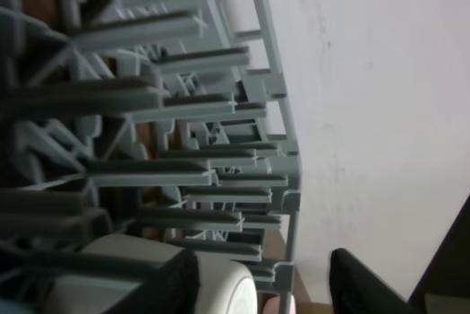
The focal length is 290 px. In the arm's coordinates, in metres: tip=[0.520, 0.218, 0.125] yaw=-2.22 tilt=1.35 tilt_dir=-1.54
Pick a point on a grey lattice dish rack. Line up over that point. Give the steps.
Grey lattice dish rack: pixel (152, 56)
Where the gripper would land: (9, 250)
Offset right in the picture: about 0.075 m
Offset up in the picture: about 0.136 m
Picture right, in the arm's axes = (cos(yaw), sin(yaw)) = (cos(-2.22), sin(-2.22)) = (-0.605, -0.797)
Picture up, in the arm's axes = (-sin(yaw), cos(yaw)) = (0.797, -0.605)
Move = offset right * picture right + offset up * picture up = 0.075 * (-0.605, -0.797) + 0.136 * (0.797, -0.605) = (0.063, -0.142) m
New position = tip + move = (0.520, 0.218) + (0.063, -0.142) = (0.583, 0.076) m
Distance to move = sqrt(0.063^2 + (-0.142)^2) = 0.155 m
Lined up already (within 0.02 m)? 0.155 >= 0.02, so no
